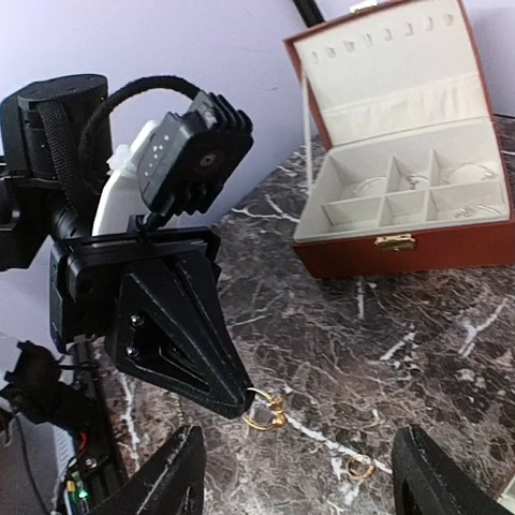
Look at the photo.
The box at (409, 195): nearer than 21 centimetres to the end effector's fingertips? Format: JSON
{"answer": false}
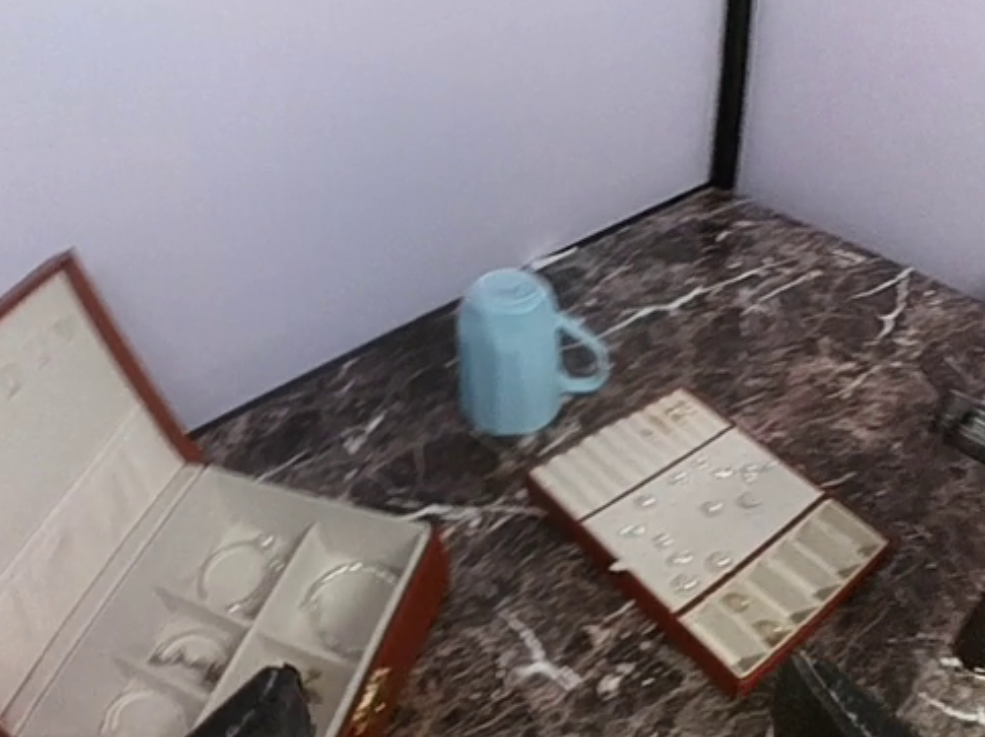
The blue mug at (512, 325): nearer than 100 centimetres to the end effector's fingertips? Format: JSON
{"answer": true}
